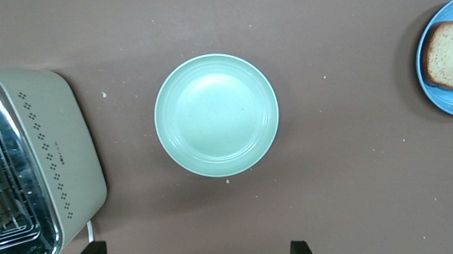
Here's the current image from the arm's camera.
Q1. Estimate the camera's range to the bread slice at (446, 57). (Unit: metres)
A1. 0.480 metres

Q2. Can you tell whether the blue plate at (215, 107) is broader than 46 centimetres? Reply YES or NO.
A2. NO

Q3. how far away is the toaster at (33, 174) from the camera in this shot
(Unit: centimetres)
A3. 34.8 centimetres

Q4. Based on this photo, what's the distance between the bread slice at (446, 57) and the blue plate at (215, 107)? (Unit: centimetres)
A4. 37.1 centimetres

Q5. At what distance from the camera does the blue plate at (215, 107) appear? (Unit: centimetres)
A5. 51.0 centimetres

